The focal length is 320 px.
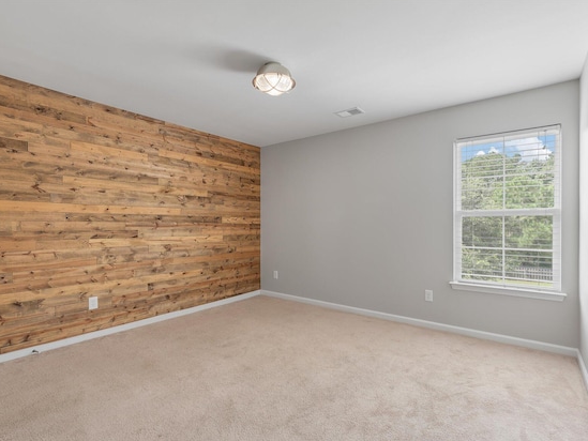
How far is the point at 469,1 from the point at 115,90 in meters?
3.04

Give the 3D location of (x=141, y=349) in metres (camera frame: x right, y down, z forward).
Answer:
(-1.45, 1.23, 3.15)

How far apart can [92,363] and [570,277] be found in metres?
4.27

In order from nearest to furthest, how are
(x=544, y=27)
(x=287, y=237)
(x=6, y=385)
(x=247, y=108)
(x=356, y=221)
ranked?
(x=544, y=27) < (x=6, y=385) < (x=247, y=108) < (x=356, y=221) < (x=287, y=237)

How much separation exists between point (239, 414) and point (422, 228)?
272 cm

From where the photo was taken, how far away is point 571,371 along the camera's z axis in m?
2.52

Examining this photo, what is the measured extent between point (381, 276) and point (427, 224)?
0.88 metres

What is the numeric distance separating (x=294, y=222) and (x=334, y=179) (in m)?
0.96

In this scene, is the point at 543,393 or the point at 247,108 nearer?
the point at 543,393

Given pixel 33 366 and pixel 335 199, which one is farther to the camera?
pixel 335 199

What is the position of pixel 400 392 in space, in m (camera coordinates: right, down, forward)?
(0.76, 1.23, 2.29)

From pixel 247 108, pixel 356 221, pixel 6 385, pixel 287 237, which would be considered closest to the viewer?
pixel 6 385

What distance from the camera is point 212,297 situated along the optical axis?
15.4ft

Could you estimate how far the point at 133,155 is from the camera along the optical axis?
3834 millimetres

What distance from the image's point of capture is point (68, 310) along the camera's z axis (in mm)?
3305

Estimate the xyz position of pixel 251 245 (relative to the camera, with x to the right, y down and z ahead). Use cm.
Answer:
(-69, 41, 531)

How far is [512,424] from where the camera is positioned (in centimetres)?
192

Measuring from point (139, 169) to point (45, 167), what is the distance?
0.91 meters

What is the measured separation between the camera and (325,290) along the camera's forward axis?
4645mm

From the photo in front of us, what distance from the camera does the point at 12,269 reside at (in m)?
2.96

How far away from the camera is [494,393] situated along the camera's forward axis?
2.25 meters

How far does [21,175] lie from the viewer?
3024 millimetres

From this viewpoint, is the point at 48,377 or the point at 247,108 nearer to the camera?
the point at 48,377
